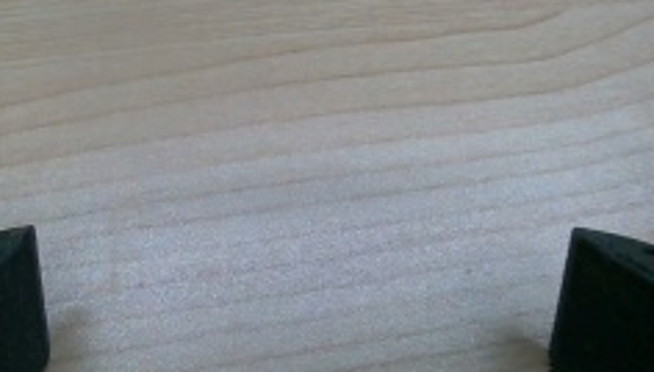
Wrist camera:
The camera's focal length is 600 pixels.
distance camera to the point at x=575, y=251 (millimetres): 89
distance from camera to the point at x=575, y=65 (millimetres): 140
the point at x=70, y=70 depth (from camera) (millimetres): 123
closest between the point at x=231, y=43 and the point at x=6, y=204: point at x=6, y=204
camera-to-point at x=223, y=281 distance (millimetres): 103
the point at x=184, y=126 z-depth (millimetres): 120
